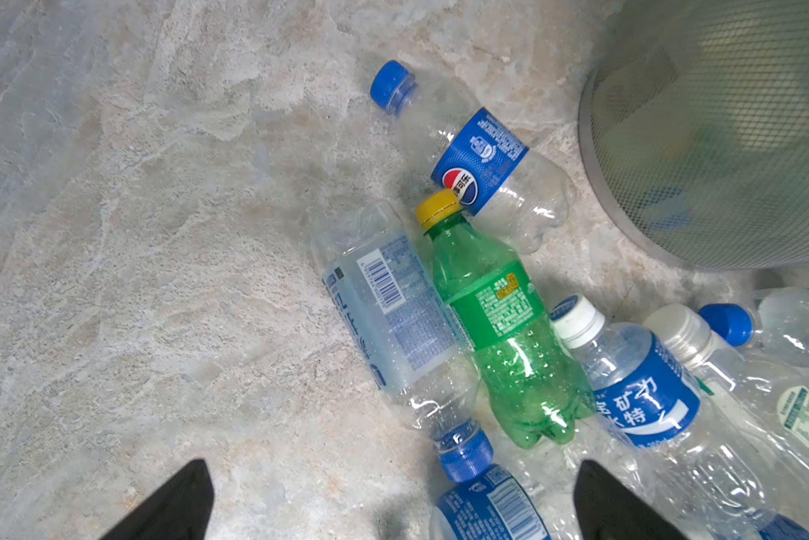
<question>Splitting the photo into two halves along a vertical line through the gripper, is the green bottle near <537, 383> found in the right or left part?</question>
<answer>right</answer>
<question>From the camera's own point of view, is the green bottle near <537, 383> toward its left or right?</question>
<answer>right</answer>
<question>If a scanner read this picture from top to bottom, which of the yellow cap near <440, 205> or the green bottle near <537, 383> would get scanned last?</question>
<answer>the green bottle</answer>
